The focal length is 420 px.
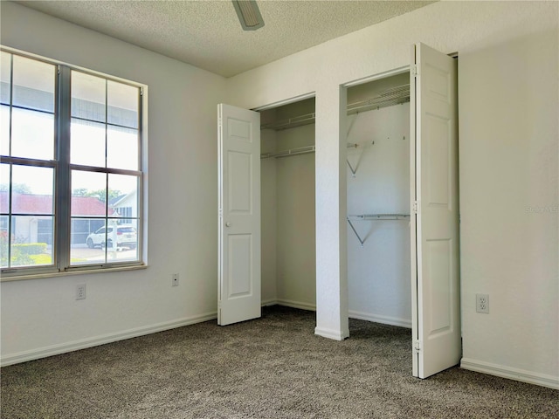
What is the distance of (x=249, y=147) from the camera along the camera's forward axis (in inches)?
170

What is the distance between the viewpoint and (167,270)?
3.97 meters

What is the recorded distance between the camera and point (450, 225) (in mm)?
2865

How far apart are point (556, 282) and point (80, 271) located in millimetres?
3346

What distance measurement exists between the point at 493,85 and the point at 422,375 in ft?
6.34

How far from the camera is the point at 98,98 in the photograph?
354 centimetres

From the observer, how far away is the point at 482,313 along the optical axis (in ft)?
9.01

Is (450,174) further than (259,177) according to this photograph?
No

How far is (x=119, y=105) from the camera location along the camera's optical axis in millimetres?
3695

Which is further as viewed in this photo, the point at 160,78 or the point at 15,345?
the point at 160,78

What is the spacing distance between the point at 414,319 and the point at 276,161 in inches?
118

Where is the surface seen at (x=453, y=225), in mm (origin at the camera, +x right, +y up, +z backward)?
(1210, -112, -2895)

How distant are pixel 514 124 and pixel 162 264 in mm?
3082

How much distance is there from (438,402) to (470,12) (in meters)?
2.52

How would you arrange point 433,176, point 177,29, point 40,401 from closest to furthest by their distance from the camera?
point 40,401 < point 433,176 < point 177,29

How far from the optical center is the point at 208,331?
382 cm

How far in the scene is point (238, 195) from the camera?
4195 mm

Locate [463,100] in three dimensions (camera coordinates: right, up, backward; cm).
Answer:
(126, 75, -286)

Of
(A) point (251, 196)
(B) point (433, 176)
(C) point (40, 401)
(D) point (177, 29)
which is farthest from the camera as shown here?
(A) point (251, 196)

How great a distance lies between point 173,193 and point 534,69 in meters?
3.07

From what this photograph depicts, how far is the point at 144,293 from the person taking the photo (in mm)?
3779

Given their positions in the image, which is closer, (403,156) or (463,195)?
(463,195)

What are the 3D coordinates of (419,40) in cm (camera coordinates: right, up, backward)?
(105, 127, -312)
